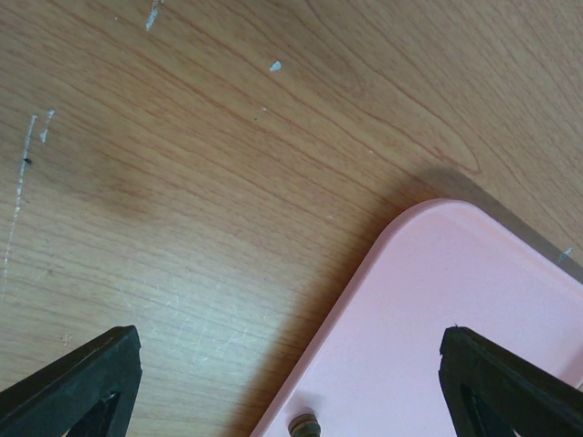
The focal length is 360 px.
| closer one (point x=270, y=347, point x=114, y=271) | point x=114, y=271 |
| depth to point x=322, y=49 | 124 millimetres |
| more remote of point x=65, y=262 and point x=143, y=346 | point x=143, y=346 |
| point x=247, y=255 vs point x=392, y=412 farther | point x=392, y=412 |
